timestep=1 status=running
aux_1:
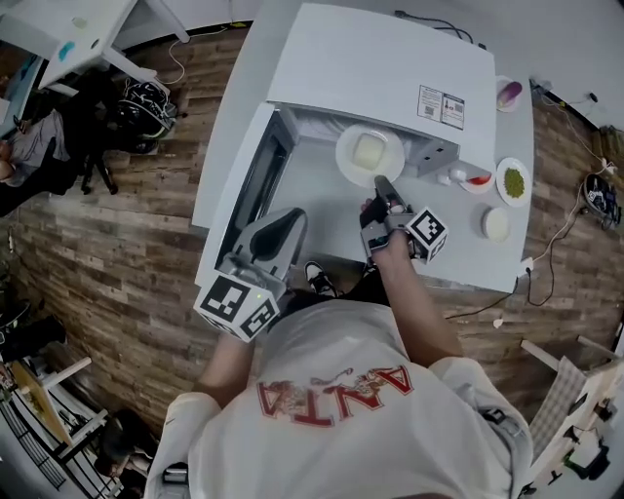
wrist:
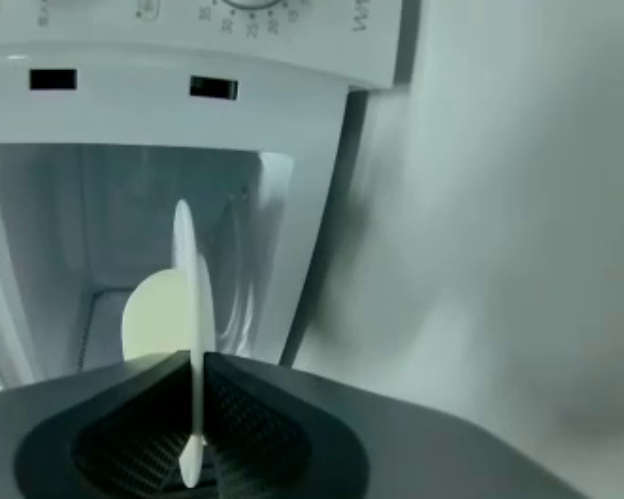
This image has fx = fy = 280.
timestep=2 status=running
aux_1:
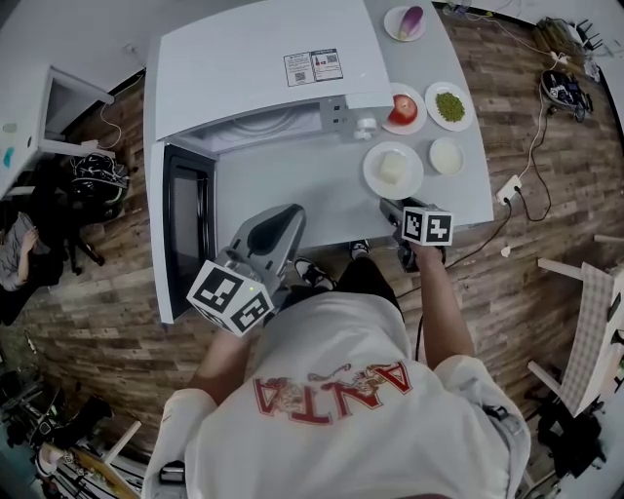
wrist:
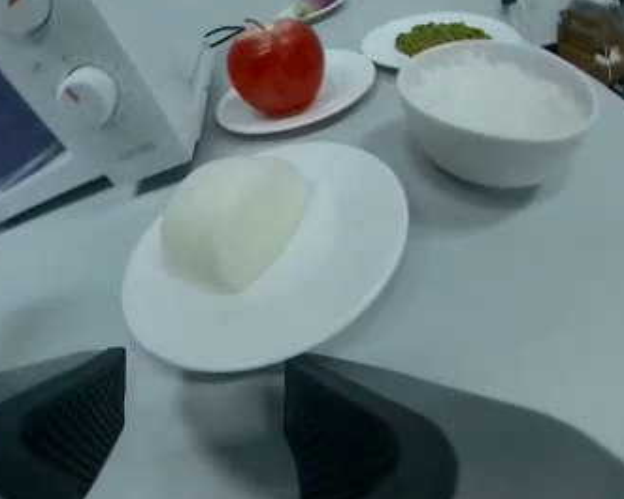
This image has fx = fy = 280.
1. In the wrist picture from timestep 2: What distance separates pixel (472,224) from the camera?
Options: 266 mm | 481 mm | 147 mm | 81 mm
147 mm
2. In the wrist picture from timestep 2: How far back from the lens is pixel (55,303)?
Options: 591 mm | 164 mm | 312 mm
164 mm
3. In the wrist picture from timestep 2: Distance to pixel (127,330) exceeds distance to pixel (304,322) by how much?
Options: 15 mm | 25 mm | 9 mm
25 mm
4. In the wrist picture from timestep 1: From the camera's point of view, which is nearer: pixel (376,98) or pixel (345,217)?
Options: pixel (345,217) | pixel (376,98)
pixel (376,98)
